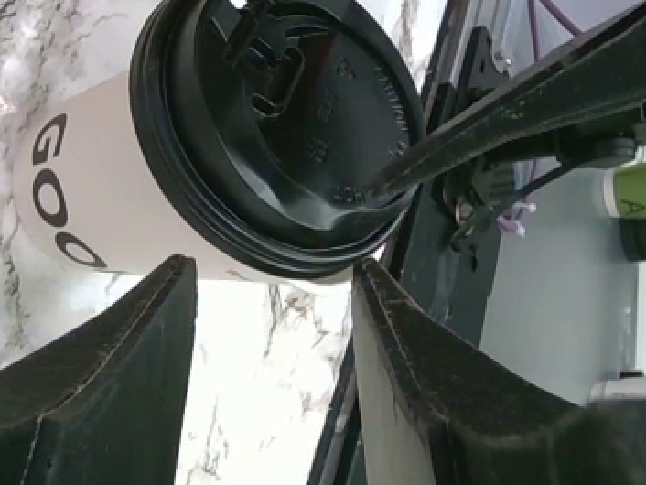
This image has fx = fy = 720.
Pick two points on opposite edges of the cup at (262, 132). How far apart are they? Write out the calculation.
True span: about 11.1 cm
Edges: (120, 270), (376, 24)
Span in the image = sqrt((376 - 120)^2 + (270 - 24)^2) = 355 px
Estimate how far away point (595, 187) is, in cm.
88.9
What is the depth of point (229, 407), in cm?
32.3
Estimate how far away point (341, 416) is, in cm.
39.6
